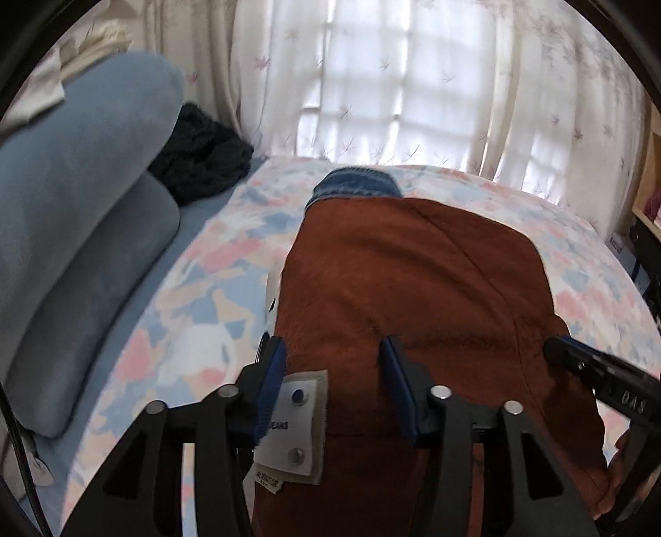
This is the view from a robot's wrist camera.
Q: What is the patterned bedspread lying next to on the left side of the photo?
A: Blue-grey cushions
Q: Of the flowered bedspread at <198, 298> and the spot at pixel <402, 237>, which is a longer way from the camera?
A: the flowered bedspread at <198, 298>
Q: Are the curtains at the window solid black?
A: No, they're white with a small pattern.
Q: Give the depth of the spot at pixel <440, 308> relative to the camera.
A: roughly 11.7 cm
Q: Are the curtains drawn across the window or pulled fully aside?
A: The curtains are drawn across the window, with light coming through them.
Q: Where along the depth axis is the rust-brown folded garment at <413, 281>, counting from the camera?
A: roughly 12.4 cm
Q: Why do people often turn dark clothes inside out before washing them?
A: It helps protect the outer surface from fading and rubbing.
